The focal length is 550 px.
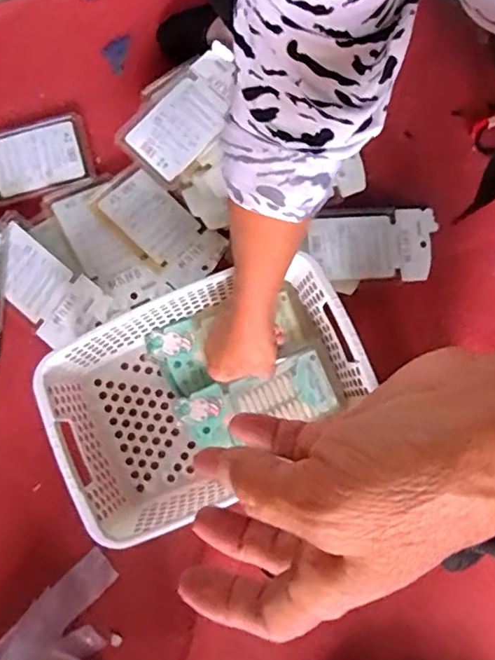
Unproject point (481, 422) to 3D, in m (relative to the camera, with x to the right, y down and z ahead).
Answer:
(0.062, 0.024, 0.147)

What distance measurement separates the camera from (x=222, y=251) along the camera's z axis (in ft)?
2.040

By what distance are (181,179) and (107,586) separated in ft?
1.435

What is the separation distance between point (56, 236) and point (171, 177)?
0.154 meters

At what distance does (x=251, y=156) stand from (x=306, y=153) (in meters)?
0.033

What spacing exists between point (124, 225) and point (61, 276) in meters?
0.089

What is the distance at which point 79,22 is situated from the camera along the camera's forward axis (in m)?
0.659

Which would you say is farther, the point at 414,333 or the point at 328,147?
the point at 414,333

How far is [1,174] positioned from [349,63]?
19.77 inches

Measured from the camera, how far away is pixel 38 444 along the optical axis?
616mm

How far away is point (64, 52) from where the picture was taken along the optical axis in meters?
0.660

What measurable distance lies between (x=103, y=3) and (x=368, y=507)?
71.0 cm

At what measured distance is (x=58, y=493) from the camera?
23.99 inches

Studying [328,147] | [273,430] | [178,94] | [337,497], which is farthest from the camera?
[178,94]

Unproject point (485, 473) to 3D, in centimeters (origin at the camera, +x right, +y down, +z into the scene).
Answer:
(6.1, 3.6, 14.1)

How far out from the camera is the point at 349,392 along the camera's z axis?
59.6cm

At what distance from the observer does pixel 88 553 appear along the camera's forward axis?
60.3cm

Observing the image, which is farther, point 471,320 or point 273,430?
point 471,320

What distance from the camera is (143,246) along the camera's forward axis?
2.040 ft

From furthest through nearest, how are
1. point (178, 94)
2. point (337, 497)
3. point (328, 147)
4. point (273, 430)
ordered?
point (178, 94)
point (328, 147)
point (273, 430)
point (337, 497)

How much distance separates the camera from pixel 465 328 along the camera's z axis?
0.646m

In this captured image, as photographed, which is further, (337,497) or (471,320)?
(471,320)

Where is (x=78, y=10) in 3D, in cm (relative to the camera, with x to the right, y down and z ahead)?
(-20.8, -39.5, 65.9)
